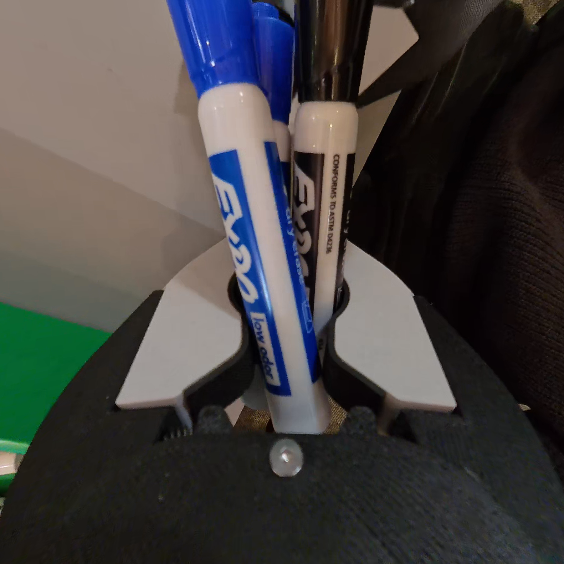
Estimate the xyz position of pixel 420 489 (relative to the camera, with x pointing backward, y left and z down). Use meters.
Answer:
(-0.048, -0.022, 0.033)

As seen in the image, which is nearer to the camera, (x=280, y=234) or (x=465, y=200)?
(x=280, y=234)

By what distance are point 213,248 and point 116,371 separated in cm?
5.9

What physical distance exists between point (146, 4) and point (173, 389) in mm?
192

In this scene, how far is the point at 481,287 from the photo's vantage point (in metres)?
0.253

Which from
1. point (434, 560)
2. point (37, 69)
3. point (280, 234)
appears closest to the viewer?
point (434, 560)

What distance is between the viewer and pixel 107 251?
17.4 centimetres

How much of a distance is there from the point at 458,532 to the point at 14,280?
21.6 centimetres

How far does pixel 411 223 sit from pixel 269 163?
27.3cm

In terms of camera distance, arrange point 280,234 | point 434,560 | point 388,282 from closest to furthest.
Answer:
point 434,560
point 280,234
point 388,282

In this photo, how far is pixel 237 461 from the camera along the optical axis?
52 millimetres

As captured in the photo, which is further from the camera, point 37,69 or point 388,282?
point 37,69

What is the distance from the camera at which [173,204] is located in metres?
0.177

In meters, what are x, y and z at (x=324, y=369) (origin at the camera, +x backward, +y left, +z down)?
(-0.084, -0.012, 0.024)

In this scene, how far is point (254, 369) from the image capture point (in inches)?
3.53

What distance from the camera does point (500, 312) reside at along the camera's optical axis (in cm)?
23.6

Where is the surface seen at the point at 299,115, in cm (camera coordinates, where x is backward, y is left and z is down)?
(-7.0, -0.5, -4.3)

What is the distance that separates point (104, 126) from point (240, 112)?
138 millimetres

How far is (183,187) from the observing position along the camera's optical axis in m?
0.175

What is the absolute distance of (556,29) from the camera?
264 mm

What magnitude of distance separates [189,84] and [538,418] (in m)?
0.341

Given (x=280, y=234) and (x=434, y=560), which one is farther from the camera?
(x=280, y=234)

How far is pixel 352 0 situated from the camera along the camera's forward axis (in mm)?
56
